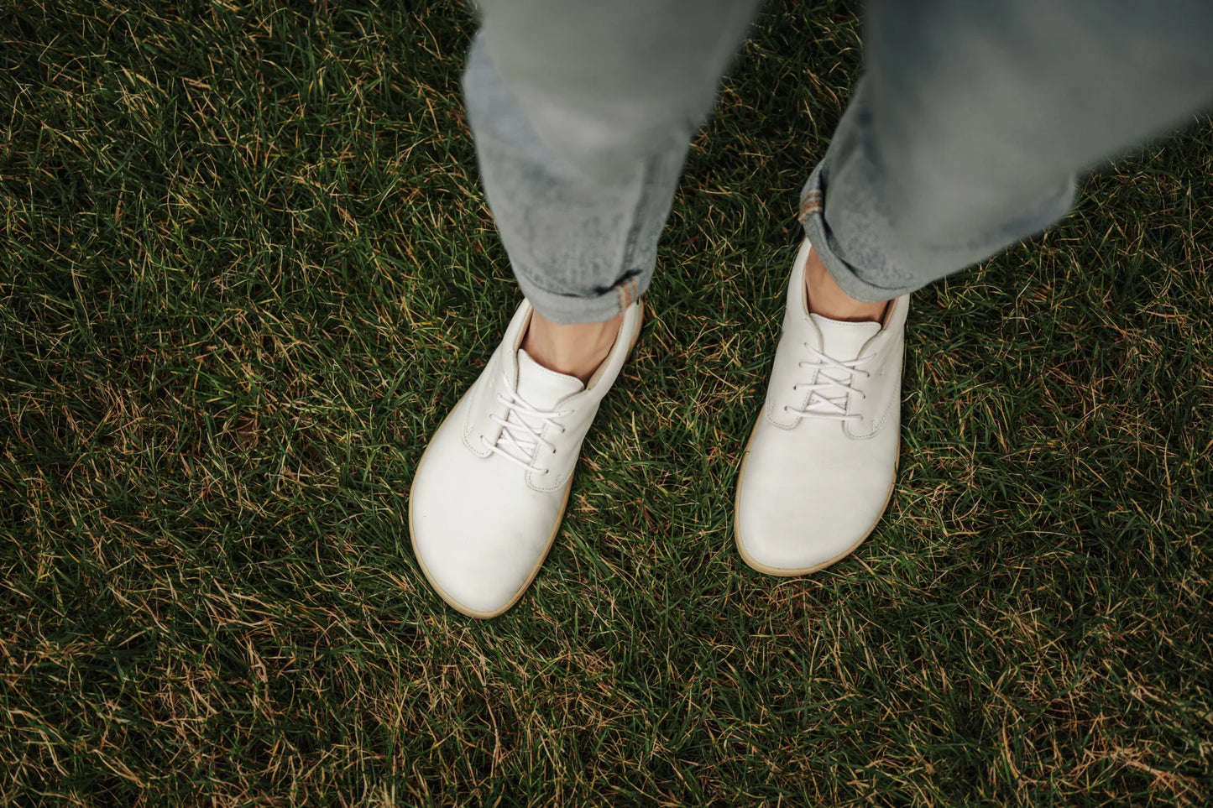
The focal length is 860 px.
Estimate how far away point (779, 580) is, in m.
0.63
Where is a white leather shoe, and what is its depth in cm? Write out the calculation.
Position in the image: (821, 437)
Endpoints: (790, 573), (807, 241)
Apparent size = √((807 - 790)² + (573 - 241)²) = 332 px
Real size ≈ 23.8 cm
Depth = focal length × real size / apparent size = 860 × 23.8 / 332 = 61.7 cm
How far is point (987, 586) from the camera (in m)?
0.63
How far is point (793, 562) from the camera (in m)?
0.61
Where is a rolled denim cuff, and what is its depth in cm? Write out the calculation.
Position in the image: (832, 247)
Endpoints: (801, 190), (875, 302)
Apparent size = √((875 - 801)² + (302 - 190)²) = 134 px
Real size ≈ 7.6 cm
Depth = focal length × real size / apparent size = 860 × 7.6 / 134 = 48.8 cm
